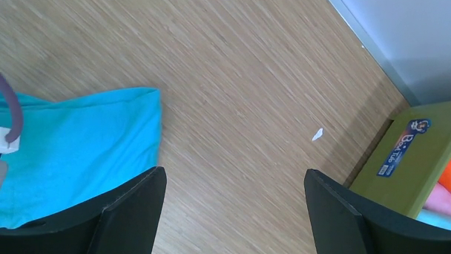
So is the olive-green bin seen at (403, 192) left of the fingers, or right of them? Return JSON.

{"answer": "right"}

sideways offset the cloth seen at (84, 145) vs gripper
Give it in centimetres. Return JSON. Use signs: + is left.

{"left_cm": 19.8}

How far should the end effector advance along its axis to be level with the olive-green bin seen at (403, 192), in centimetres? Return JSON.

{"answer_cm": 11.2}

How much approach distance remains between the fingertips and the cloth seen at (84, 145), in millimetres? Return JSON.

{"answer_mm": 150}

